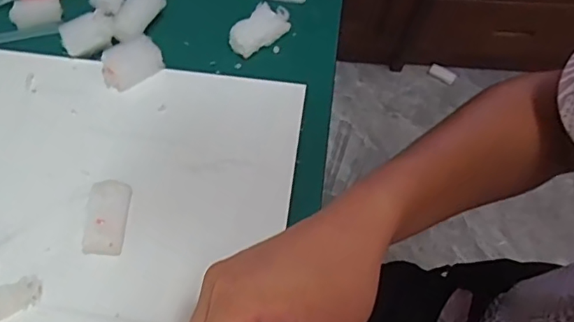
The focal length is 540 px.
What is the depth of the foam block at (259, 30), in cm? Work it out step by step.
Opposite edges: (233, 52), (285, 9)
True span ≈ 5.8 cm
Span in pixels = √((285 - 233)² + (52 - 9)²) = 67 px
Distance from the camera = focal length · true span / span in pixels = 540 · 5.8 / 67 = 46.7 cm
